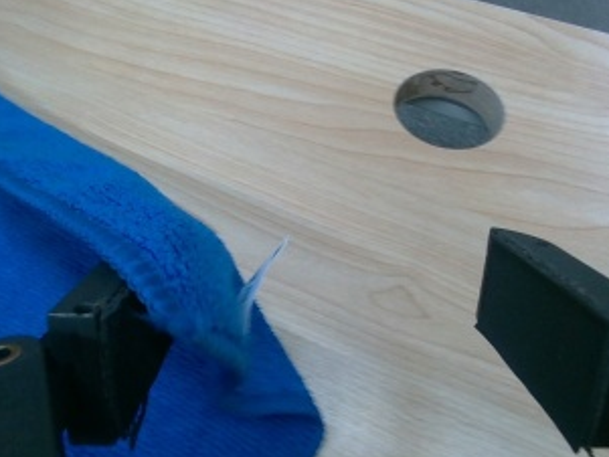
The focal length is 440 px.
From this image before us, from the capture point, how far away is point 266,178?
0.184m

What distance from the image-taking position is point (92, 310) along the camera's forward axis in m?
0.067

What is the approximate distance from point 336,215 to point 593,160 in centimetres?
11.3

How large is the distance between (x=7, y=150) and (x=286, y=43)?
0.454ft

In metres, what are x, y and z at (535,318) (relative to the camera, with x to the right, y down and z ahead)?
(0.042, 0.017, 0.082)

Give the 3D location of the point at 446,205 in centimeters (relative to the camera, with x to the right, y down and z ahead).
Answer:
(5.7, -0.9, 17.8)

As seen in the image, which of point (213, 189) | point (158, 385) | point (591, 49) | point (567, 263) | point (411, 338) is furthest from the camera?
point (591, 49)

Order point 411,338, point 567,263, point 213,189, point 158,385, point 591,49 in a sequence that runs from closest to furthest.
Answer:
point 567,263
point 158,385
point 411,338
point 213,189
point 591,49

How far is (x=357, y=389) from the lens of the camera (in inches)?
5.64

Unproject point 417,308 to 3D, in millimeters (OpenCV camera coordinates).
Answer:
(40, 28, 157)

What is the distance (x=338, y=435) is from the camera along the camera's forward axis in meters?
0.137

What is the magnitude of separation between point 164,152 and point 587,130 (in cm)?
18.7

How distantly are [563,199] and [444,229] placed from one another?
0.052m

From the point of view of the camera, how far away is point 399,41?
0.227 meters

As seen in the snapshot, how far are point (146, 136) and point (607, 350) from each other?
0.184m

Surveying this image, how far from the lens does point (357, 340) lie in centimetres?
15.1

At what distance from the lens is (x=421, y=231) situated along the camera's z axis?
0.172 m

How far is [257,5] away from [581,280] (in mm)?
226

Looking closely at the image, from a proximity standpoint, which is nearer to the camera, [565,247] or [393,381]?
[393,381]

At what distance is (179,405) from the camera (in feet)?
0.410

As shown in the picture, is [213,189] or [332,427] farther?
[213,189]

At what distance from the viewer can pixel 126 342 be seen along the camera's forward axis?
0.073m

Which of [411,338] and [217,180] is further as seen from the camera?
[217,180]
